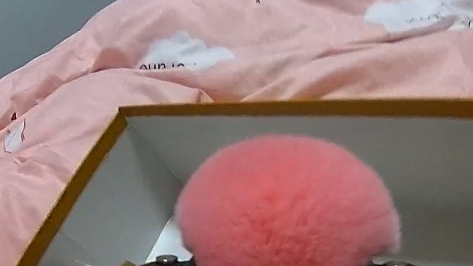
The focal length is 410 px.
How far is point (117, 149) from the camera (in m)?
0.33
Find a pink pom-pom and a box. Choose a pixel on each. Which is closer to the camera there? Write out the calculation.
Pink pom-pom: pixel (284, 221), depth ≈ 9.5 cm
Box: pixel (435, 153), depth ≈ 23.0 cm
Compare the depths: 9.5 < 23.0
Answer: pink pom-pom
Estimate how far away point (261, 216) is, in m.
0.10
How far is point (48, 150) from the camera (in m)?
0.39
